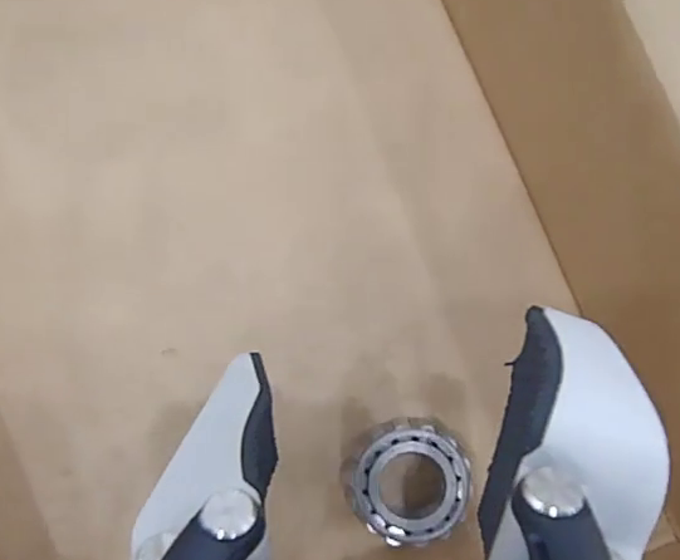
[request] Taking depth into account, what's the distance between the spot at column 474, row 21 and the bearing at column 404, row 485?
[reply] Approximately 14.2 centimeters.
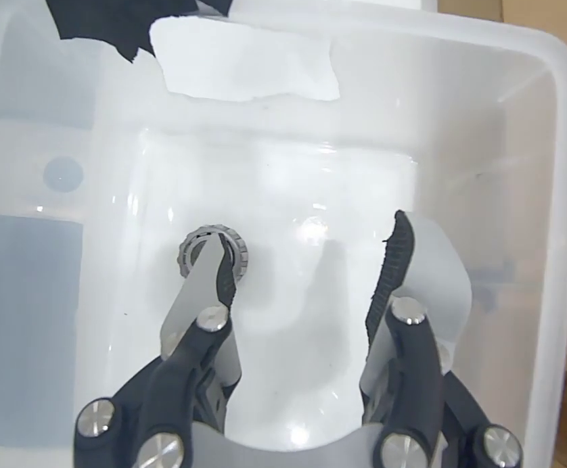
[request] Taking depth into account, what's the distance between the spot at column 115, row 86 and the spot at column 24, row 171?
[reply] Approximately 6.2 centimeters.
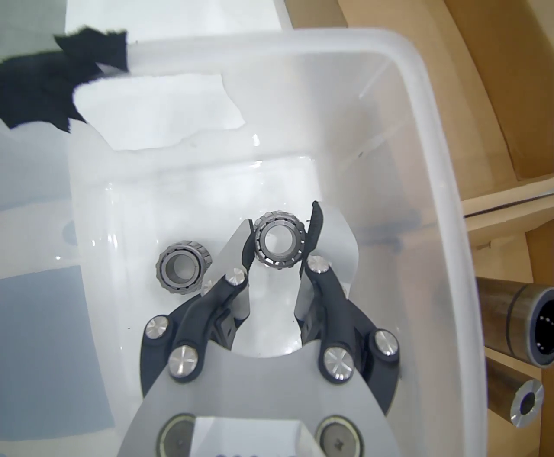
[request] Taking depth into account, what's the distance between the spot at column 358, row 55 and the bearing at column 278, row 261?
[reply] Approximately 10.4 centimeters.
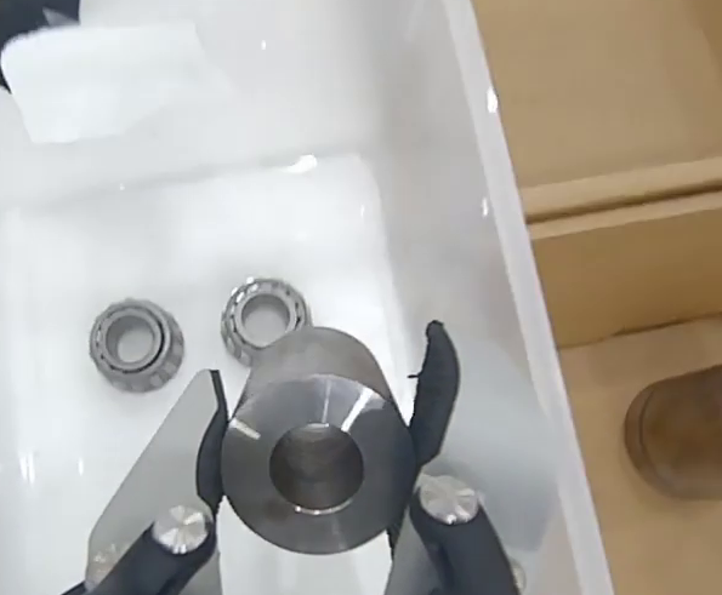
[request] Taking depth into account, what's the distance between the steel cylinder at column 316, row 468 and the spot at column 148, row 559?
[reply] Approximately 3.9 centimeters.
